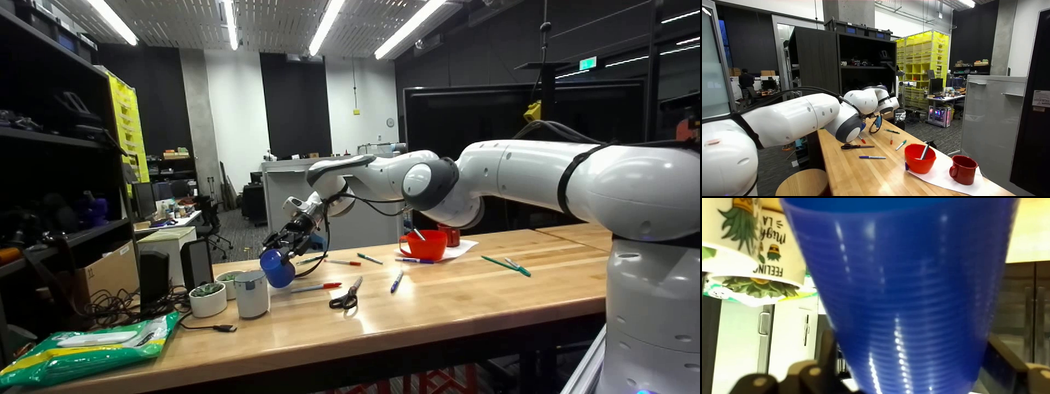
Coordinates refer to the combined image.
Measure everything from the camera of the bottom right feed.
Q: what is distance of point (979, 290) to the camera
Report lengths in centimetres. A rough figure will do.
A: Maybe 11 cm.
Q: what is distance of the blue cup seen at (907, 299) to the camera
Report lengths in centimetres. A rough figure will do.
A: Maybe 10 cm.
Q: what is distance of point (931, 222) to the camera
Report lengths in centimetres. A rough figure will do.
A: Maybe 8 cm.
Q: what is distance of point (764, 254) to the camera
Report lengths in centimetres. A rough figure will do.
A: Maybe 24 cm.
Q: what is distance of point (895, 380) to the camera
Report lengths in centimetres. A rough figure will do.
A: Maybe 13 cm.
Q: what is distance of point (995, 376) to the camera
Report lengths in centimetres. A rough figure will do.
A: Maybe 15 cm.
